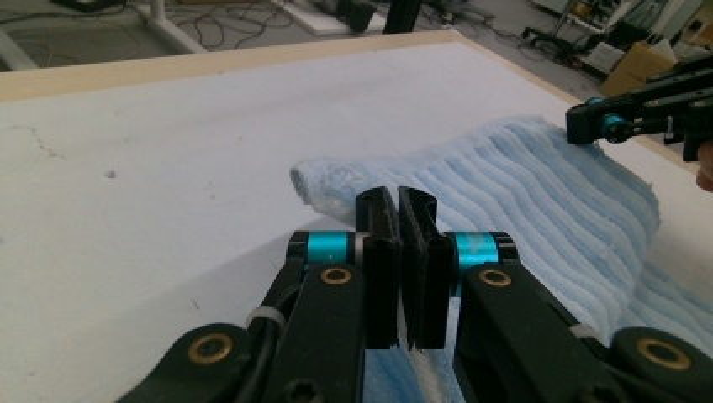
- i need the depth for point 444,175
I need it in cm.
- 20.3 cm, roughly.
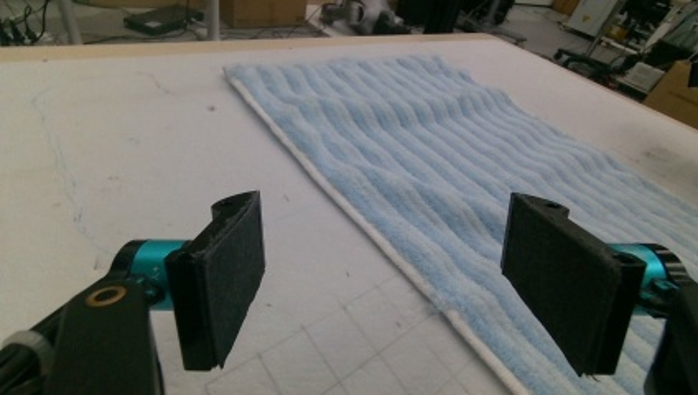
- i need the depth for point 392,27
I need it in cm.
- 227.9 cm, roughly.
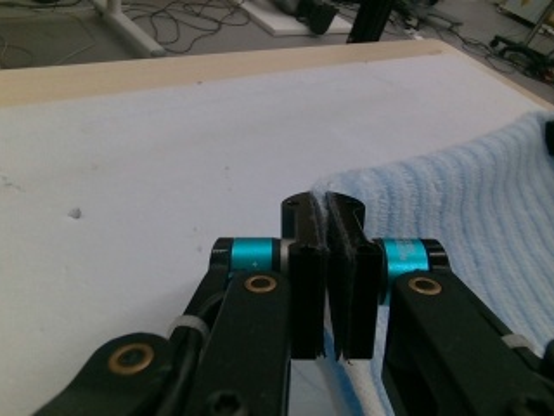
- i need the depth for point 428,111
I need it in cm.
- 35.5 cm, roughly.
